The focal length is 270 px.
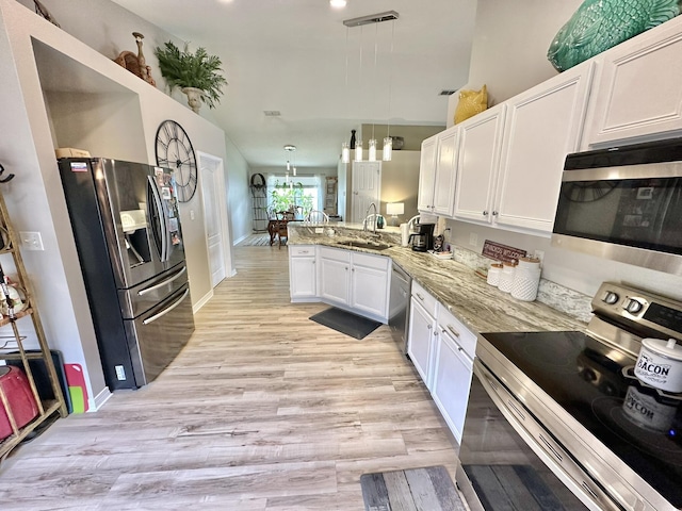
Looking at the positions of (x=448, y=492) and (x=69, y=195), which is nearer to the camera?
(x=448, y=492)

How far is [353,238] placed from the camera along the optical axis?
3994 mm

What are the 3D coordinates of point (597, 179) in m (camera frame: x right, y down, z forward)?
(0.95, -0.28, 1.02)

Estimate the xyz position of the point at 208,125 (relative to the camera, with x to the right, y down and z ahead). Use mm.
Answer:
(-1916, -1886, 3965)

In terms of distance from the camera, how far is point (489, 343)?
47.4 inches

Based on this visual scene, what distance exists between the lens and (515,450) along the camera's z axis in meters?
1.02

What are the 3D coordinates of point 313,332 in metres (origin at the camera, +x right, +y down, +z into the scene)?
(-0.30, 0.86, 3.04)

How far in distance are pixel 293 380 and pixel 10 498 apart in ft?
5.15

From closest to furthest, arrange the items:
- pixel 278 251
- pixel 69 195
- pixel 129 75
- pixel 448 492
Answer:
pixel 448 492
pixel 69 195
pixel 129 75
pixel 278 251

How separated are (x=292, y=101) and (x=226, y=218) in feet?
9.16

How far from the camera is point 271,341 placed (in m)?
2.86

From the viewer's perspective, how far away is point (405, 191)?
22.4ft

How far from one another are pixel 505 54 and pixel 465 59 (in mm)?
2415

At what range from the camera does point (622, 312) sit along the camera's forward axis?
3.82ft

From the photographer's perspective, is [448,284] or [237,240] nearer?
[448,284]

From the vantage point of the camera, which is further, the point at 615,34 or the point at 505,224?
the point at 505,224

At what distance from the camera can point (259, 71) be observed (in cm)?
456

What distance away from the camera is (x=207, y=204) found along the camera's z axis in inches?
164

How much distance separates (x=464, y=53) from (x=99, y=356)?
17.2 feet

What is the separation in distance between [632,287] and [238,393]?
2445 millimetres

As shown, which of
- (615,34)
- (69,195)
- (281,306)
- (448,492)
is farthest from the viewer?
(281,306)

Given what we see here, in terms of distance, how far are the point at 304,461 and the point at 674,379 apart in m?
1.67

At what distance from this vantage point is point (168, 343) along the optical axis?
2432mm
